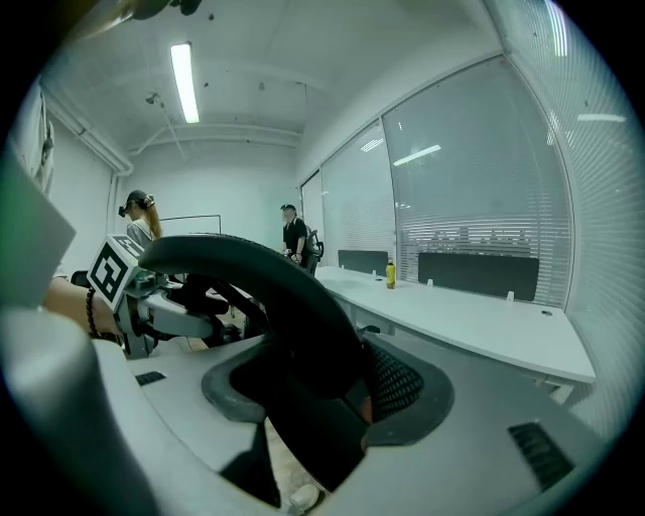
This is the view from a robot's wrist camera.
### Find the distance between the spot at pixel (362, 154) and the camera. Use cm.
approx. 150 cm

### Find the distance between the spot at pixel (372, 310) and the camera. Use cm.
approx. 78 cm

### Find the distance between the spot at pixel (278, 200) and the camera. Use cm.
approx. 307 cm

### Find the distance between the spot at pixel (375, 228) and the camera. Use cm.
approx. 148 cm

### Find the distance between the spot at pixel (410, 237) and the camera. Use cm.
approx. 115 cm

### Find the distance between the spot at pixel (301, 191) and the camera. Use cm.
approx. 304 cm

